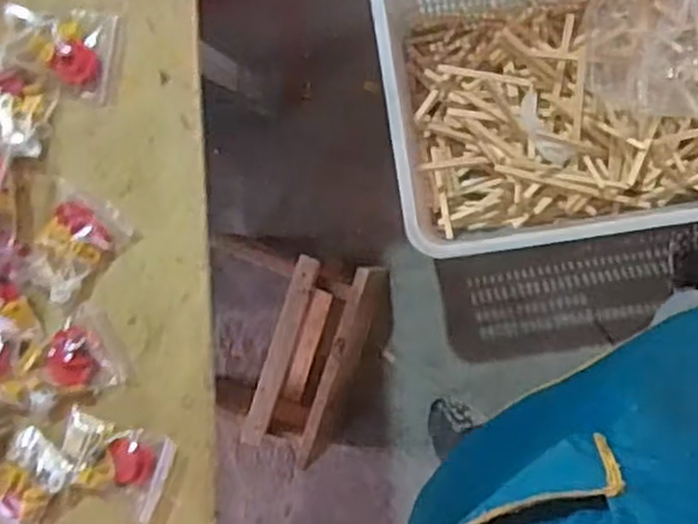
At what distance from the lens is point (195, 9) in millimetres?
653

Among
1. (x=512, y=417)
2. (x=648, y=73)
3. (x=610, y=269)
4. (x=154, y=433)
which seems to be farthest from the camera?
(x=610, y=269)

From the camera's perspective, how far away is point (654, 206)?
1246 millimetres

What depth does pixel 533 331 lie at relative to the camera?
138.1 centimetres

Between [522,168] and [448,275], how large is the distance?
0.830 feet

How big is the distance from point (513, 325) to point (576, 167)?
0.32m

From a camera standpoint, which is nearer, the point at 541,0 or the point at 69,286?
the point at 69,286

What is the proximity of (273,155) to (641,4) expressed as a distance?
27.40 inches

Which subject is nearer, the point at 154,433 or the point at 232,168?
the point at 154,433

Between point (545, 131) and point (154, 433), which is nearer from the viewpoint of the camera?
point (154, 433)

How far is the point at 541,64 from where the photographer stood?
1.23 meters

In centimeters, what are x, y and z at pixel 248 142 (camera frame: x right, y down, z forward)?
(-17.9, -22.1, 145.5)

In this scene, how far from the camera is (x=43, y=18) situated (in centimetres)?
65.7

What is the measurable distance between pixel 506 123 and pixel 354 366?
1.704ft

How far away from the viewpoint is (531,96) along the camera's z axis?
1.24 meters

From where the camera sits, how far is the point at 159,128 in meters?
0.66

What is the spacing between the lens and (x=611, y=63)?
45.59 inches

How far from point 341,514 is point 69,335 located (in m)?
0.89

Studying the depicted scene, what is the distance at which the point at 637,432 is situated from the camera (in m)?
0.53

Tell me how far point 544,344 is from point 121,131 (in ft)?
3.05

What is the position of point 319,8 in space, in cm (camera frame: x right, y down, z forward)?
(-5.0, -45.1, 138.2)

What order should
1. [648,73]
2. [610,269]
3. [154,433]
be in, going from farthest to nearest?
[610,269] → [648,73] → [154,433]

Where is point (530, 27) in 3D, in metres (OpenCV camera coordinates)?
(0.296, -0.385, 1.228)
